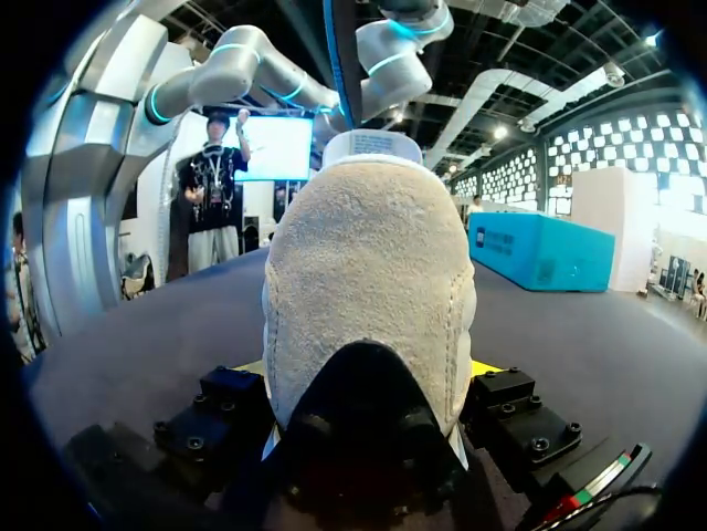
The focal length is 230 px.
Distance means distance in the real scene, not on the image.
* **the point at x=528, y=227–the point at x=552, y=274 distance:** 10.4 centimetres.
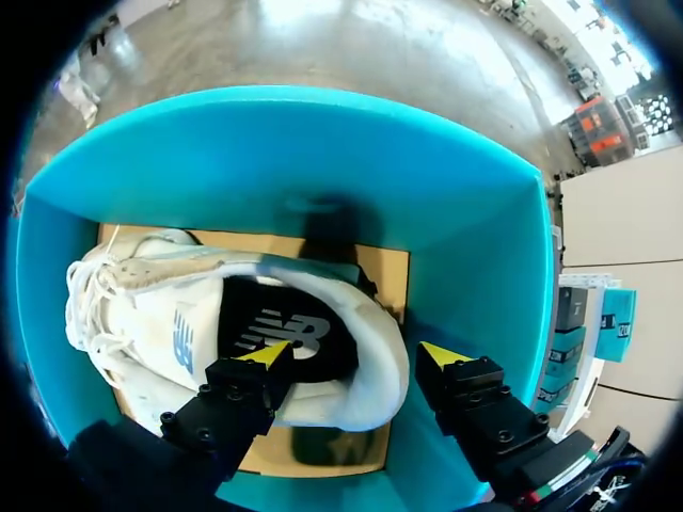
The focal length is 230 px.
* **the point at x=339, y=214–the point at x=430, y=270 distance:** 8.1 centimetres.
